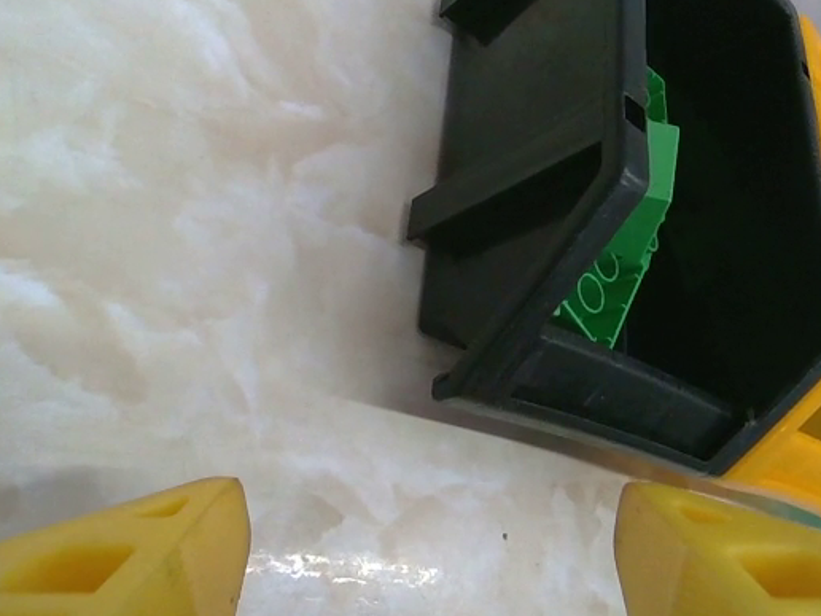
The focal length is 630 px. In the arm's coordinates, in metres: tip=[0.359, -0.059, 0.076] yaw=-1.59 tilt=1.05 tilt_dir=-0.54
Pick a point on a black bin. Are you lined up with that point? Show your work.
Black bin: at (549, 152)
Going straight down, the gripper lands at: (245, 520)
Error right in the picture ≈ 0.034 m
Error up in the picture ≈ 0.079 m
Picture right, in the arm's axes = (cos(yaw), sin(yaw)) = (cos(-1.59), sin(-1.59)) = (-0.019, -1.000)
Picture up, in the arm's axes = (-sin(yaw), cos(yaw)) = (1.000, -0.019)
Move = error right × picture right + error up × picture up = 0.034 × (-0.019, -1.000) + 0.079 × (1.000, -0.019) = (0.078, -0.036) m
Target = tip + move = (0.359, -0.059) + (0.078, -0.036) = (0.437, -0.095) m
Distance to move = √(0.078² + (-0.036)²) = 0.086 m
Lined up (within 0.02 m)? 0.086 ≥ 0.02, so no
